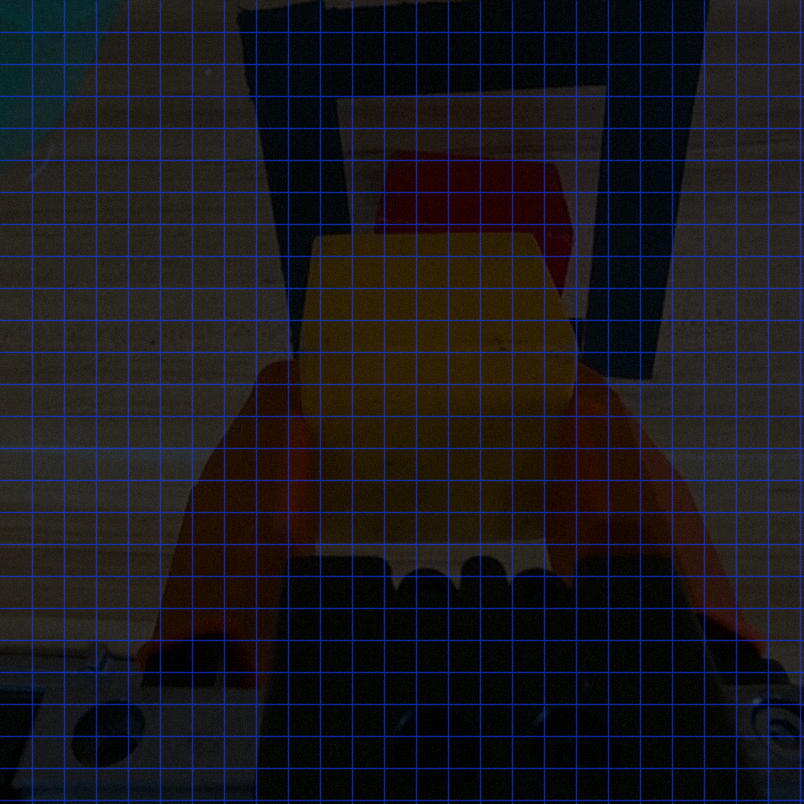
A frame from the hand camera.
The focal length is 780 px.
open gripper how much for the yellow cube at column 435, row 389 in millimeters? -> 42 mm.
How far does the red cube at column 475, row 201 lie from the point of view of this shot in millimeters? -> 168 mm.
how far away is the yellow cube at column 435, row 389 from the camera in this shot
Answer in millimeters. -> 119 mm.
